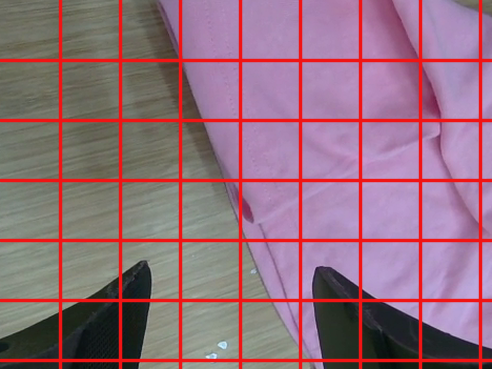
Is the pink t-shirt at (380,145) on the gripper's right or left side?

right

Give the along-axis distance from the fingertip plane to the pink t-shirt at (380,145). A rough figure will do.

3 in

